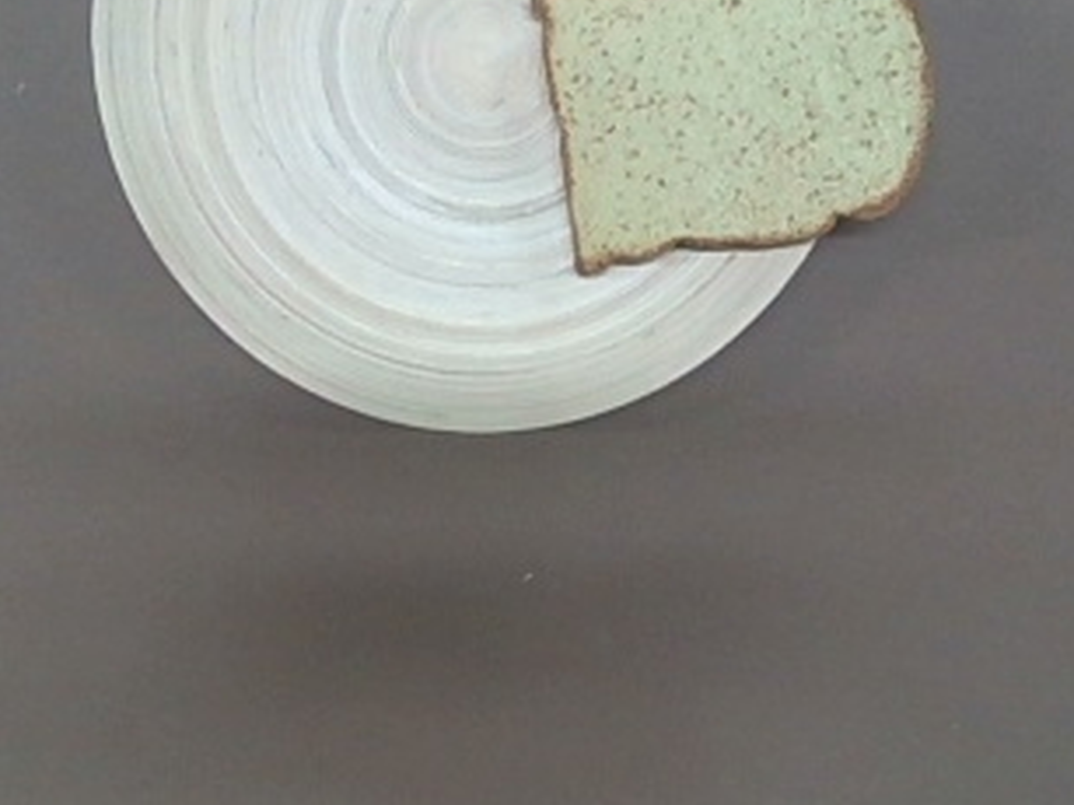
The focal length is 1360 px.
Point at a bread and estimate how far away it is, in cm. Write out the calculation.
Location: (746, 99)
Edges: (560, 128), (929, 70)
Apparent span = √((929 - 560)² + (128 - 70)²) = 374 px
Physical span ≈ 13.9 cm
Distance from the camera = focal length × physical span / apparent span = 1360 × 13.9 / 374 = 50.5 cm
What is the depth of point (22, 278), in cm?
57.2
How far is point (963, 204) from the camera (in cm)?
56.4
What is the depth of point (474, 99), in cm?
54.7
